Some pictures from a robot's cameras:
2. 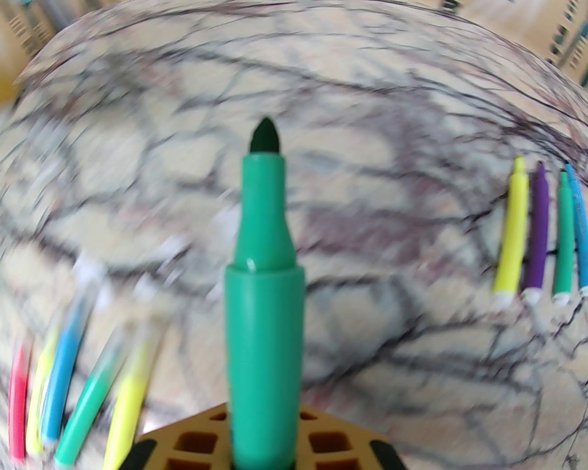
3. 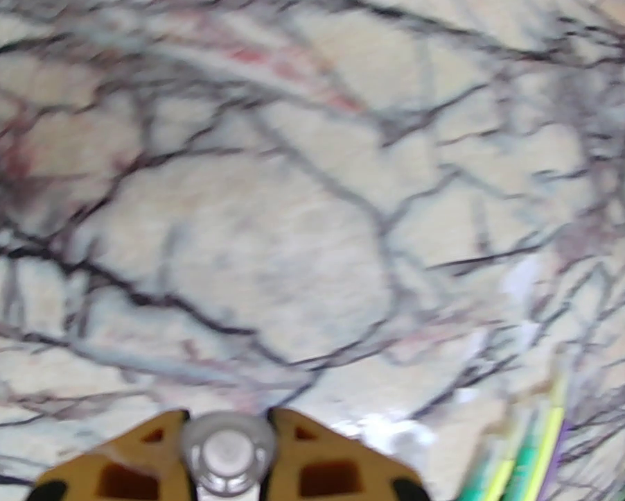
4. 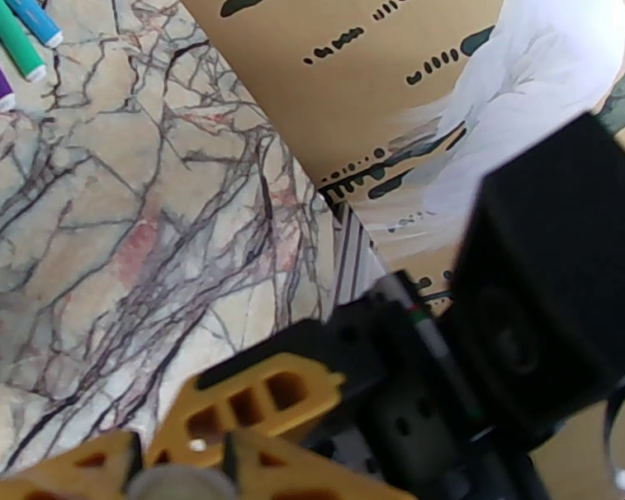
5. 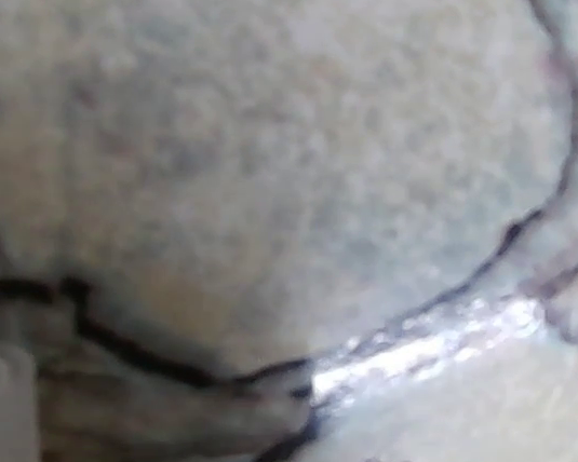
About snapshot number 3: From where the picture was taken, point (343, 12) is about 21 cm away.
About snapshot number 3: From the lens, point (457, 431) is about 25 cm away.
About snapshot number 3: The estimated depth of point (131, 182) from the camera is 18 cm.
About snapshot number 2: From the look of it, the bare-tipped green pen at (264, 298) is 5 cm from the camera.
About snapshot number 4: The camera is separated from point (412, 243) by 77 cm.
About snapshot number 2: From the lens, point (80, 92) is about 28 cm away.
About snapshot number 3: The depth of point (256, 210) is 19 cm.
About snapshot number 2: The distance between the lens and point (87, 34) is 36 cm.
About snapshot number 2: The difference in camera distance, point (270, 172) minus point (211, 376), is -11 cm.
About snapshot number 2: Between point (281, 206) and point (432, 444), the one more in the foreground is point (281, 206).
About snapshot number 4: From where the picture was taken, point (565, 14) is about 56 cm away.
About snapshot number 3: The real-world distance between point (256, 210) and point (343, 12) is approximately 11 cm.
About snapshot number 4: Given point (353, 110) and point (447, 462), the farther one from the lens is point (353, 110).
